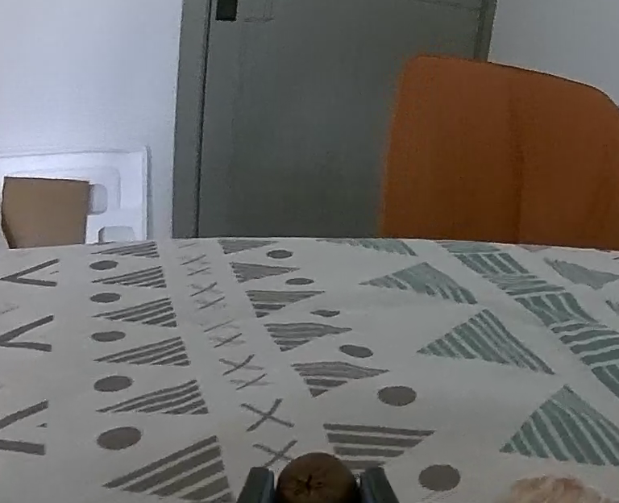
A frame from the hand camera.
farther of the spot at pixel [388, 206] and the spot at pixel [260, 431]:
The spot at pixel [388, 206]
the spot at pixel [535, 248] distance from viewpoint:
52.3 centimeters
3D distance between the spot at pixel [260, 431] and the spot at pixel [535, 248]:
37.0 centimeters
